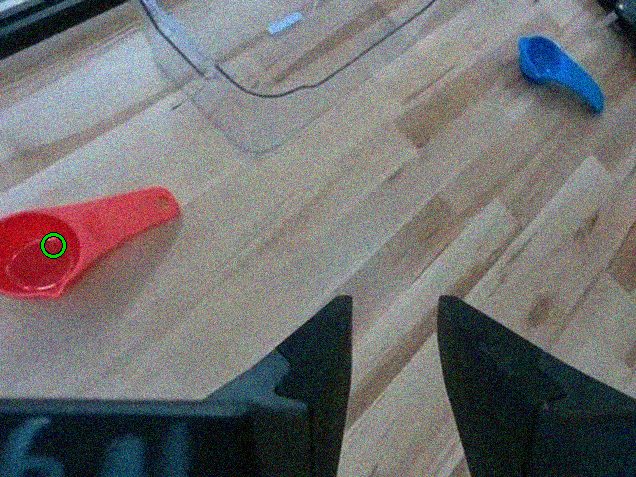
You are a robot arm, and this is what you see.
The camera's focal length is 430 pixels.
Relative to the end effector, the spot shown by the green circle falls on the left.
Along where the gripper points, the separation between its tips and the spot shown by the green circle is 19.2 centimeters.
